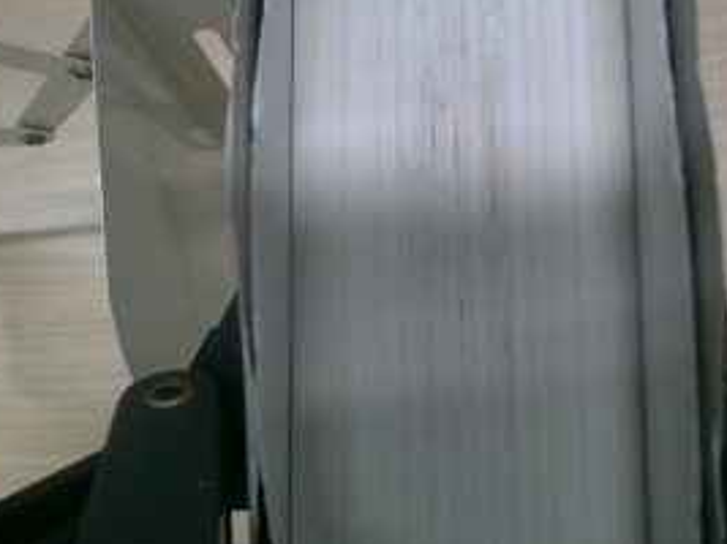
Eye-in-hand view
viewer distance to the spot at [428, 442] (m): 0.065
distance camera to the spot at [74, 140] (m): 0.267
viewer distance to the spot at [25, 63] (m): 0.155
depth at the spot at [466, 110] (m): 0.066
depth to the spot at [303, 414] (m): 0.066
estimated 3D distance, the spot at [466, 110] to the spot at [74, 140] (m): 0.251
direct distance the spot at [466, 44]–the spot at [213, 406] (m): 0.053
